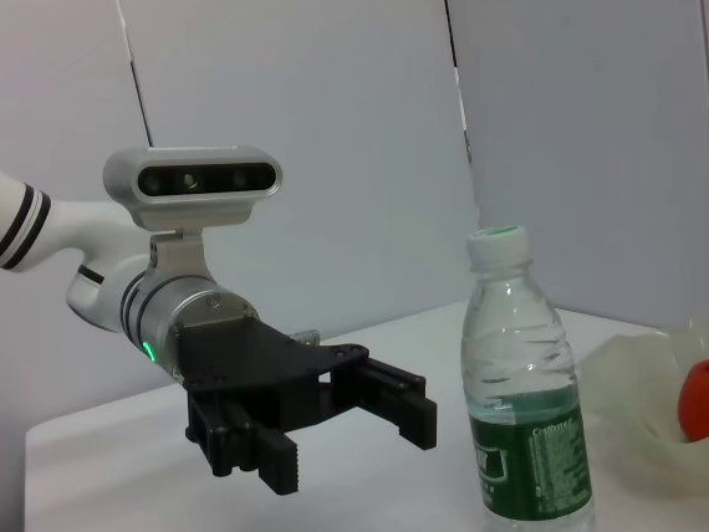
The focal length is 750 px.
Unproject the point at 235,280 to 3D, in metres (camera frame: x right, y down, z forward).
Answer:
(-0.145, 0.018, 0.923)

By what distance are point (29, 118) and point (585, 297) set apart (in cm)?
63.9

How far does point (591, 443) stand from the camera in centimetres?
53.1

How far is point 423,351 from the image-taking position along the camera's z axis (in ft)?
2.725

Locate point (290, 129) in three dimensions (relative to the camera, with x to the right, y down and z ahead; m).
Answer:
(-0.078, -0.166, 0.916)

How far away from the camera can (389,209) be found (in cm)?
97.6

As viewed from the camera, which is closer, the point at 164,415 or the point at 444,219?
the point at 164,415

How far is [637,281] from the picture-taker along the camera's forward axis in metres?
0.769

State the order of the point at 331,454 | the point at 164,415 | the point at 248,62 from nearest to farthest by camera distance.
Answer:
the point at 331,454
the point at 164,415
the point at 248,62

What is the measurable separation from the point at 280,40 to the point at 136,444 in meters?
0.488

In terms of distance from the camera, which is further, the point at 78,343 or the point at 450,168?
the point at 450,168

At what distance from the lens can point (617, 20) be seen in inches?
27.71

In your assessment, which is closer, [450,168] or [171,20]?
[171,20]

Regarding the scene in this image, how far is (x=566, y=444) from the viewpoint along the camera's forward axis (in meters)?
0.383

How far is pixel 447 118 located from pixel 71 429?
0.584 metres

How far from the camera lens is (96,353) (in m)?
0.873

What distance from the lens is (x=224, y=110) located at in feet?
2.903

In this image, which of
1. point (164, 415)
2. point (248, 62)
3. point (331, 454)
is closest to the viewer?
point (331, 454)

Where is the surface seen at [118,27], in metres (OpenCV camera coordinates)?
(-0.258, -0.261, 0.835)

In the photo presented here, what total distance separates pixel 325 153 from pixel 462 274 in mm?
255

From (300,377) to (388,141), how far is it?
2.138ft

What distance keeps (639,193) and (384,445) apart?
1.181 ft

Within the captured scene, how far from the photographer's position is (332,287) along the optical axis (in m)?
0.967
